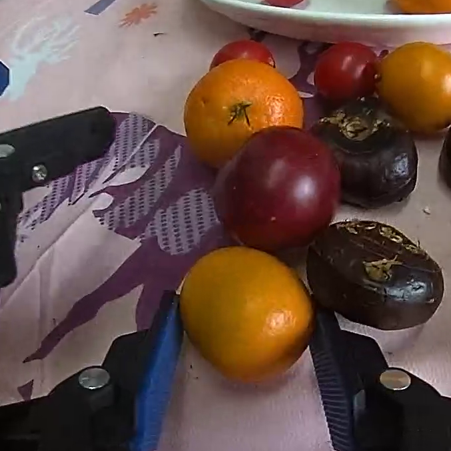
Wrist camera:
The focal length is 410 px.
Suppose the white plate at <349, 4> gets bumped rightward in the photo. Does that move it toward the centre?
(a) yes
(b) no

(b) no

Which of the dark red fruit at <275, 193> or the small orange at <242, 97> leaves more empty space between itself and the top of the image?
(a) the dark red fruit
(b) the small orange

(a) the dark red fruit

